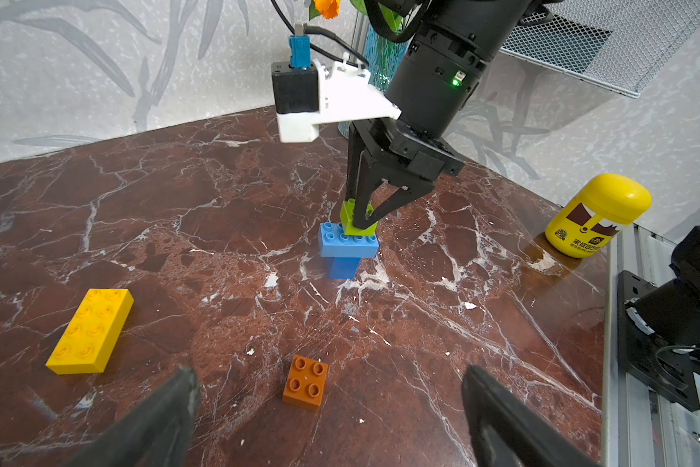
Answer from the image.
horizontal and vertical gripper correction for the small orange brick at x=306, y=381 (centimeters)	2.0 to the left, then 12.0 down
the small green brick at x=355, y=232 distance (gripper tips) (centimeters)	19.0
